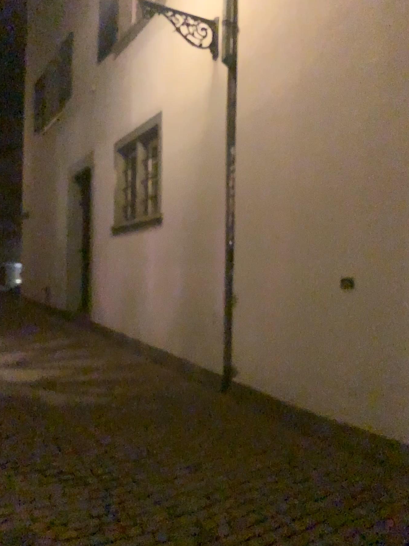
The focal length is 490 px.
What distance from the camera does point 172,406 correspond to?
4536 millimetres

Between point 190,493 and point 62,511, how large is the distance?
76cm

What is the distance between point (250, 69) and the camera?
15.3 feet

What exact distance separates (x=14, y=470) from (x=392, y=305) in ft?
8.74

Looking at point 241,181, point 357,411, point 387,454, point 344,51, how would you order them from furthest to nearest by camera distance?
point 241,181 > point 344,51 > point 357,411 > point 387,454

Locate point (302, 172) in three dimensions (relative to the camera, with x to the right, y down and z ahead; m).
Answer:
(0.80, -0.82, 4.03)

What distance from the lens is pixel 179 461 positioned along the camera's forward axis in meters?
3.42

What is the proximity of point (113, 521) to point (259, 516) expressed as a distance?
81 centimetres

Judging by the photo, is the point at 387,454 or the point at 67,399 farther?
the point at 67,399

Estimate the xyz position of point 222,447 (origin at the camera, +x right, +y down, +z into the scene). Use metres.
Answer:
(0.14, 1.30, 3.67)

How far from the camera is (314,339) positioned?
152 inches

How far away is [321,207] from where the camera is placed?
152 inches

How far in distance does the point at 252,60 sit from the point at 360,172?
5.92 ft

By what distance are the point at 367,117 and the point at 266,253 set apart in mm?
1421

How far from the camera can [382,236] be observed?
11.0 feet

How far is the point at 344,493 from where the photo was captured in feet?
9.95

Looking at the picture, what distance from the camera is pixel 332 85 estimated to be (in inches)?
149

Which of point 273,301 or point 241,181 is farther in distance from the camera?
point 241,181

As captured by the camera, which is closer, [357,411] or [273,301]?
[357,411]

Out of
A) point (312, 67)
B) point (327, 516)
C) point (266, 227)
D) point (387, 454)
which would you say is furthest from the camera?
point (266, 227)

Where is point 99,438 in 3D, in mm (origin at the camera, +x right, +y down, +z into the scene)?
(-798, 1253, 3738)

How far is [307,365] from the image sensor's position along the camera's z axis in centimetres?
389

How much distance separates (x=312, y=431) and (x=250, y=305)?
1.26m
